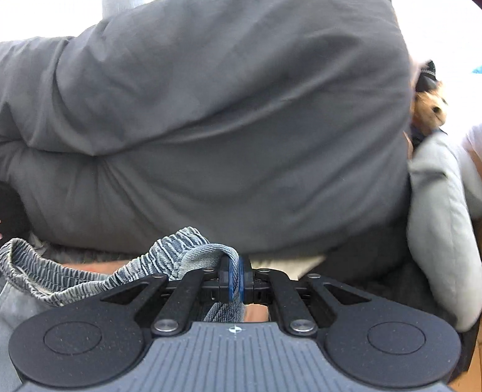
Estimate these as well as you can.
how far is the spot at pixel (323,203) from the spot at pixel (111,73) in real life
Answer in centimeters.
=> about 30.6 centimeters
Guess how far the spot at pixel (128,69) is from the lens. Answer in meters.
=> about 0.223 meters
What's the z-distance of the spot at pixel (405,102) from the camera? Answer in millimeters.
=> about 227 millimeters
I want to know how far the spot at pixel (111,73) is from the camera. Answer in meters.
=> about 0.222 meters
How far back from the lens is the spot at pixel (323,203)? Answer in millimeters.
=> about 259 millimeters
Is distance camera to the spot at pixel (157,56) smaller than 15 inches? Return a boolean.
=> true
